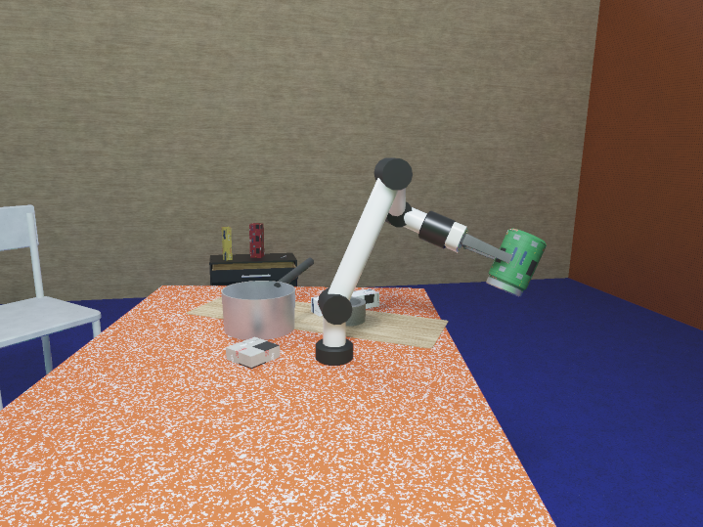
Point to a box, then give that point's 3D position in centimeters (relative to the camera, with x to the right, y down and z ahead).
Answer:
(252, 352), at (-19.6, 17.7, 105.4)

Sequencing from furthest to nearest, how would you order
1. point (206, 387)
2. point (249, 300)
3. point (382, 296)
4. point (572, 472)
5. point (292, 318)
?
1. point (572, 472)
2. point (382, 296)
3. point (292, 318)
4. point (249, 300)
5. point (206, 387)

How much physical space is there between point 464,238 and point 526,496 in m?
0.55

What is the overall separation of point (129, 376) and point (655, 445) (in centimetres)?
197.8

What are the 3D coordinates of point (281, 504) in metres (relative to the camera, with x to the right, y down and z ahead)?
(-0.087, 0.296, 0.650)

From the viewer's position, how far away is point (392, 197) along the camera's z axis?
3.370 feet

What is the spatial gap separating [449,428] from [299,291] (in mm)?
844

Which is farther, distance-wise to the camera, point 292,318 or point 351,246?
point 292,318

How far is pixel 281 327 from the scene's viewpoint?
1.21 m

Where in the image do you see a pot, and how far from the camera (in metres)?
[261,312], 1.175 metres

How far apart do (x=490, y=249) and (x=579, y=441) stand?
136.5 cm

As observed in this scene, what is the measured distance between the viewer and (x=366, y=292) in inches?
56.71

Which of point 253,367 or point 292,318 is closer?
point 253,367

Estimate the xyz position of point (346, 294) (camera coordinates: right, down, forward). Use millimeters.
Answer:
(-10, 62, 1048)

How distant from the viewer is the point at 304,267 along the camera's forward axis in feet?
4.65

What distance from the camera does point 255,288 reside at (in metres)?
1.33

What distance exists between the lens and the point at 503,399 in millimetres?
2405

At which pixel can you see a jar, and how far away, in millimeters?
(519,262), 1082 millimeters

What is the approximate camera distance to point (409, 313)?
4.606 ft

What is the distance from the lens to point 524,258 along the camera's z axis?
3.547ft
